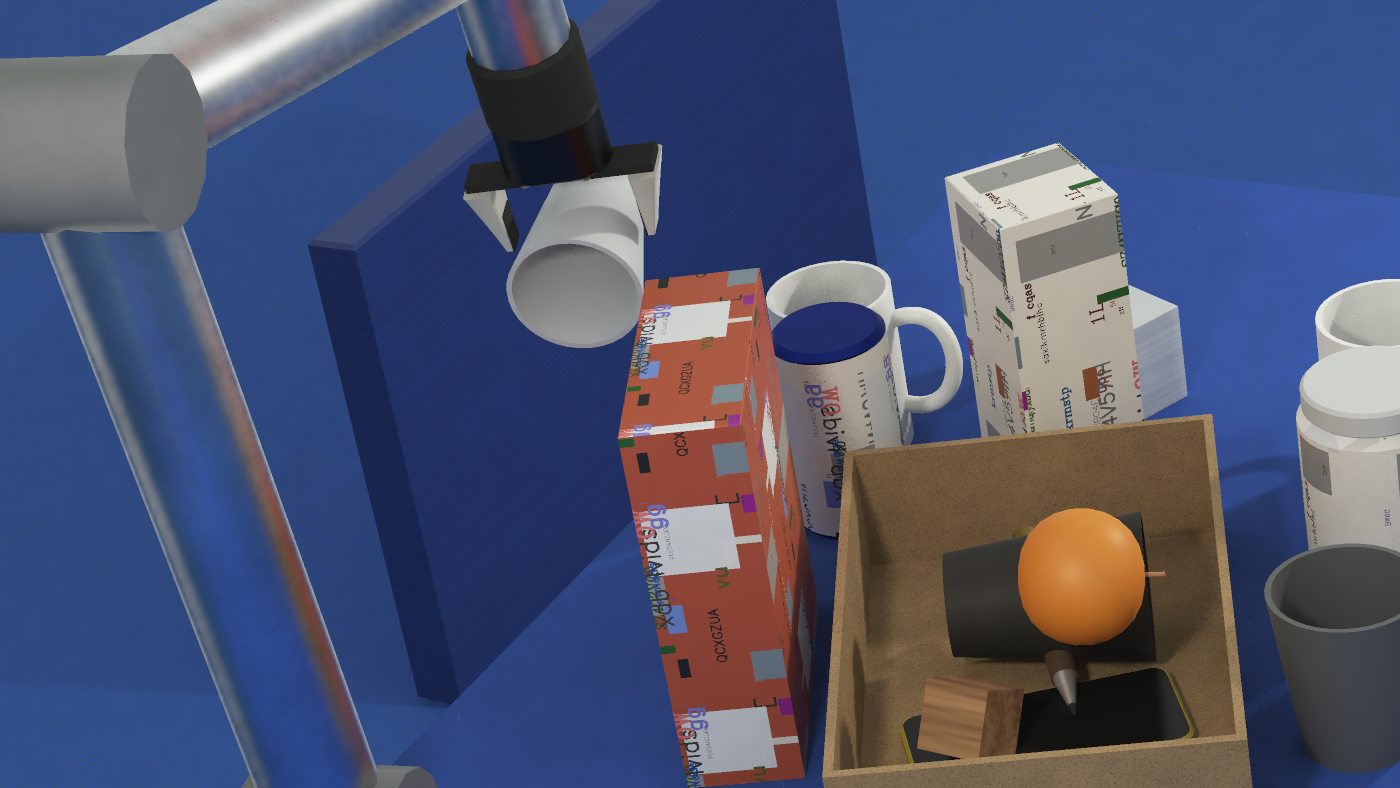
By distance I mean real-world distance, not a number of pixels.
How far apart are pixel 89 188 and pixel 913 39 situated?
3.20 metres

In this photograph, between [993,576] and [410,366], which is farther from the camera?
[410,366]

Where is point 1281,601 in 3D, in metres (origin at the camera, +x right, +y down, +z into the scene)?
(0.285, 0.102, 1.731)

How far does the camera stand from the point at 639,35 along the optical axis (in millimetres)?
3459

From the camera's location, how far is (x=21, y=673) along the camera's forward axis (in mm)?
3531

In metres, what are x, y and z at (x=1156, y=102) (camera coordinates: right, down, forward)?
(0.549, -0.351, 4.240)

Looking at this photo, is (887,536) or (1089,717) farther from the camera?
(887,536)

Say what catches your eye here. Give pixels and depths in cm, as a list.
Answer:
- box (721, 527): 172.6 cm

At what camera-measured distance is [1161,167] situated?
4089mm

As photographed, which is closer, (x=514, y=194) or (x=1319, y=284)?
(x=1319, y=284)

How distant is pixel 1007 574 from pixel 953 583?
28 mm

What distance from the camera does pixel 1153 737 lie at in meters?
1.76

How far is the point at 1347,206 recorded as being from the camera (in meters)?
2.24

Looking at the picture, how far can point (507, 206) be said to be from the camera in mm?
1946

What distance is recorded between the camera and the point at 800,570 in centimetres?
187.2

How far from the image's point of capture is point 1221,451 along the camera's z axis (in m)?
2.01

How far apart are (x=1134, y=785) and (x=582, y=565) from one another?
186.4 centimetres

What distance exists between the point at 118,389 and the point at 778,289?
0.67 metres
